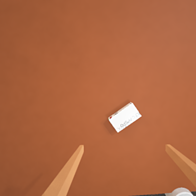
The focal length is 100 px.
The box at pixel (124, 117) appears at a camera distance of 32.8 cm.
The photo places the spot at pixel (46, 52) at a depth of 36.6 cm.
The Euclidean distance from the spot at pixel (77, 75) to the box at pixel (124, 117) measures 21.8 cm.
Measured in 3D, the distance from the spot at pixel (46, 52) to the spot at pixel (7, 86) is 18.1 cm.
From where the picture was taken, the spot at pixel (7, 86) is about 38.7 cm away.
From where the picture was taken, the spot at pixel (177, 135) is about 34.1 cm away.
